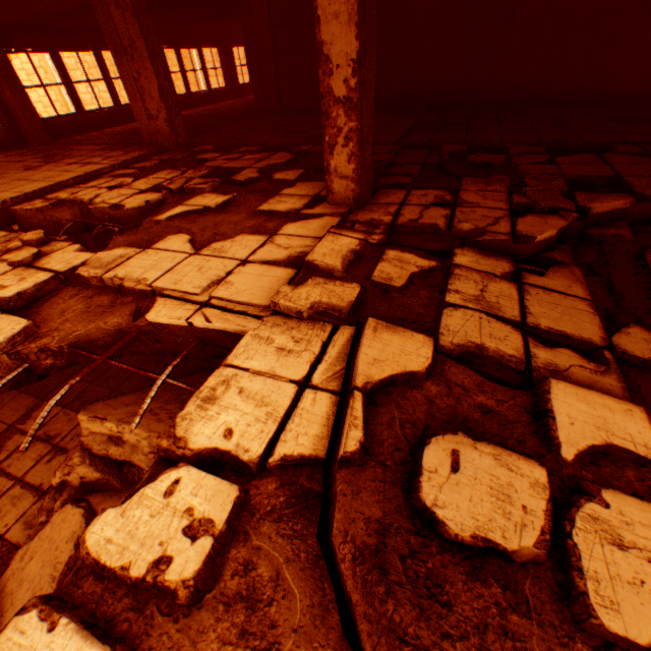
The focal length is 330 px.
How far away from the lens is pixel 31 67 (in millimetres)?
47562

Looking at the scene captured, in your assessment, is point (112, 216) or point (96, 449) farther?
point (112, 216)

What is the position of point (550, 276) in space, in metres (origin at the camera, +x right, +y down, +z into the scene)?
(1.90, -0.42, 2.74)

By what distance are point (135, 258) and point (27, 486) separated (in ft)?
13.0

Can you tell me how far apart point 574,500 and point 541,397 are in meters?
0.53

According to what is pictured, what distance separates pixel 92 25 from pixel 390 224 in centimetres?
1238

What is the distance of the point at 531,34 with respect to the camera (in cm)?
763

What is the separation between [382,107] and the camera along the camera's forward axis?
9531 millimetres

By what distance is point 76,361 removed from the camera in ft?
8.27

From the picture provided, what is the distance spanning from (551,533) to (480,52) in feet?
35.1

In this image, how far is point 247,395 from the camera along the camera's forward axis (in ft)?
5.67

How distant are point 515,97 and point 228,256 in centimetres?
954

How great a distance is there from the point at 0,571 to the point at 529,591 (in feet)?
18.1

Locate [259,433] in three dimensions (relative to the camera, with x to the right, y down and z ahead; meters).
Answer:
(-0.31, 0.51, 1.55)

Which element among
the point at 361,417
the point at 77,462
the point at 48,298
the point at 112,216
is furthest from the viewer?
the point at 112,216

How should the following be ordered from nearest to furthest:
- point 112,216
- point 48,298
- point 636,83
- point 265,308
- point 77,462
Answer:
point 265,308, point 48,298, point 77,462, point 112,216, point 636,83

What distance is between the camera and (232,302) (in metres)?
2.43

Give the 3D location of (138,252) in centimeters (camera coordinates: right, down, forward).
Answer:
(-181, -70, 315)

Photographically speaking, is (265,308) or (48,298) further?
(48,298)

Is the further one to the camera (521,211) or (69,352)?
(521,211)

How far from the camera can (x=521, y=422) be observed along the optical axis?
1.64 metres

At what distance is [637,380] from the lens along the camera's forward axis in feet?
6.62

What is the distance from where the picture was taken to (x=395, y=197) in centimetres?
391
